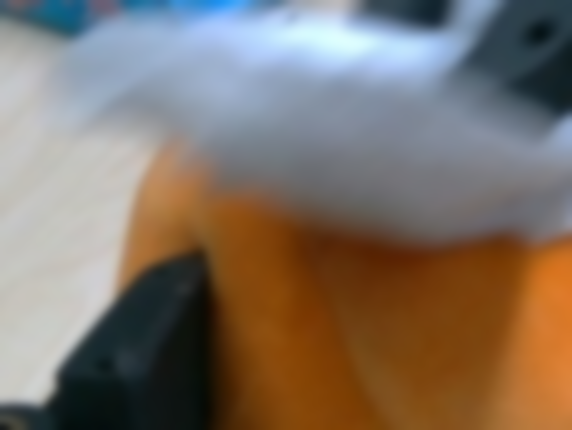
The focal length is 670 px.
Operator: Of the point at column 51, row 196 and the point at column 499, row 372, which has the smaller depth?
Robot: the point at column 499, row 372
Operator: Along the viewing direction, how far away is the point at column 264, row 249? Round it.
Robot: 3 inches
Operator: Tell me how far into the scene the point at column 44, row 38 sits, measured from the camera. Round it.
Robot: 14 inches
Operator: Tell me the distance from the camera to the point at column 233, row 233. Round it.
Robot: 3 inches
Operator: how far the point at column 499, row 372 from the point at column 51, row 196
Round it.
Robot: 9 inches
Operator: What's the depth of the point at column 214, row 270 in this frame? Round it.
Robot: 3 inches
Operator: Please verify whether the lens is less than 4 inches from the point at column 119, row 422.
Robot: yes
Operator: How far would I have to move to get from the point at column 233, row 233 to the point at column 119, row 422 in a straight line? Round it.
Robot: 1 inch
